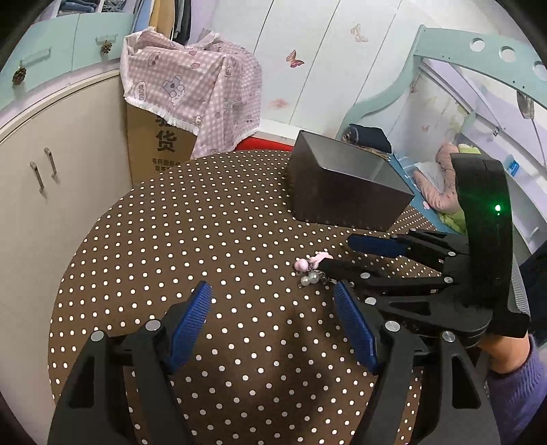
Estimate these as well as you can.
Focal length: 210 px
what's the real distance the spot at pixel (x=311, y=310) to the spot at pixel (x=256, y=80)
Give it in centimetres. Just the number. 128.6
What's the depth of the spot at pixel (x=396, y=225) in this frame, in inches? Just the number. 11.2
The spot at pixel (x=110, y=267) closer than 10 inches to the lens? Yes.
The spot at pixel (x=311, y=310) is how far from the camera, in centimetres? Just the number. 15.8
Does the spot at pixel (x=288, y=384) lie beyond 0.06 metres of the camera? Yes.
